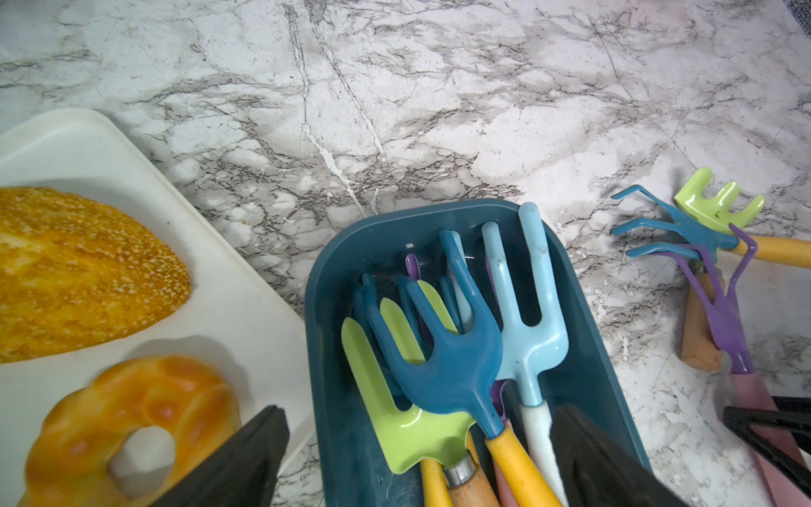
Ignoring the half of the frame that the glazed doughnut @ (173, 393) is missing from, which half remains to look at, left or right?
left
Trimming one side off the image so that the white tray @ (235, 326) stays in, which side goes, the left or right?
right
